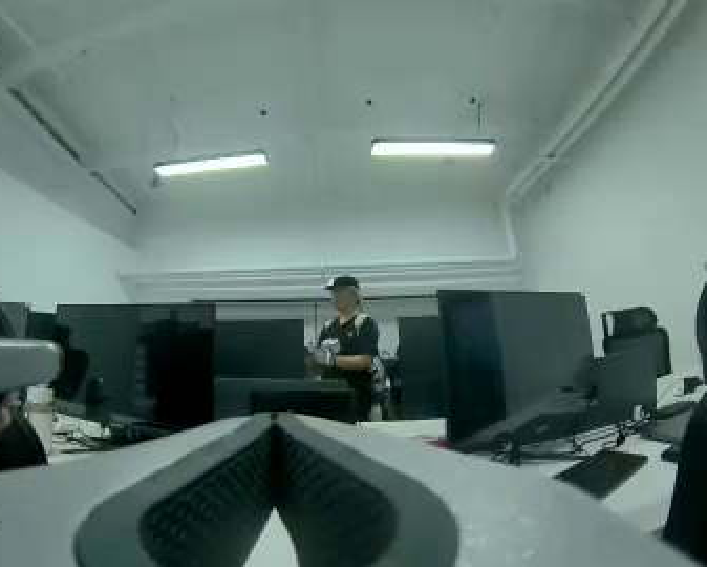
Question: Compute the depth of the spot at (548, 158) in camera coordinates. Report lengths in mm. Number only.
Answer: 2888

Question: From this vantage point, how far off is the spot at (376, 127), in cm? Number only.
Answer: 318.3

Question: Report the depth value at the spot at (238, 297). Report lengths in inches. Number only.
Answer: 153.2

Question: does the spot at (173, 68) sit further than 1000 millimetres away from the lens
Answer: Yes

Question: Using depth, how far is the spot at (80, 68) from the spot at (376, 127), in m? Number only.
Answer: 3.008

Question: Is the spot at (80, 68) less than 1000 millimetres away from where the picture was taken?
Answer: No

